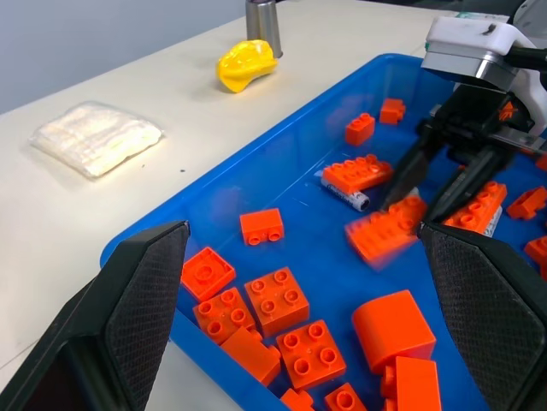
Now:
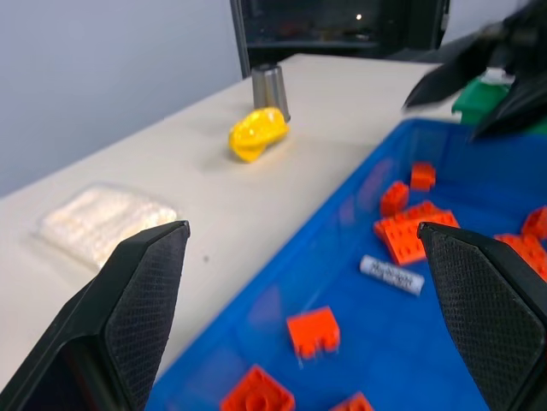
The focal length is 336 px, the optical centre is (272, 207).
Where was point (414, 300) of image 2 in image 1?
[356, 213]
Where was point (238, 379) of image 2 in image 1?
[192, 255]
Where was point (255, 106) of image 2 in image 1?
[248, 39]
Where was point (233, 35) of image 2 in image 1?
out of view
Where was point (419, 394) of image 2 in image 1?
[341, 277]
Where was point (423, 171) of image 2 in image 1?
[392, 107]
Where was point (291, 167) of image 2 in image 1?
[274, 99]
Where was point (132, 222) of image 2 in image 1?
[119, 134]
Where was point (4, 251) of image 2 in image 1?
[4, 156]
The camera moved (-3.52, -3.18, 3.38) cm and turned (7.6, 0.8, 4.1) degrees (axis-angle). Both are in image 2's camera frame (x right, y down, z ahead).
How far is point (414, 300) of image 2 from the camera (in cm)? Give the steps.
Match in image 1: (356, 213)
Lens distortion: small
Corrected for the turn = (356, 213) rotated by (-7.6, -0.8, -4.1) degrees = (354, 252)
Parallax in x = 354 - 414 = -60 px
Pixels from centre = 354 - 272 = 82 px
Depth = (focal length × move right - pixels from centre × move ahead) / parallax = (336 × (-3.52) - 82 × 3.38) / (-60) = (-1182.72 - 277.16) / (-60) = -1459.88 / (-60) = 24.3 cm
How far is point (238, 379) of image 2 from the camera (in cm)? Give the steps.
Match in image 1: (192, 255)
Lens distortion: small
Corrected for the turn = (192, 255) rotated by (-7.6, -0.8, -4.1) degrees = (190, 308)
Parallax in y = 308 - 379 = -71 px
Pixels from centre = 308 - 207 = 101 px
Depth = (focal length × move down - pixels from centre × move ahead) / parallax = (336 × (-3.18) - 101 × 3.38) / (-71) = (-1068.48 - 341.38) / (-71) = -1409.86 / (-71) = 19.9 cm
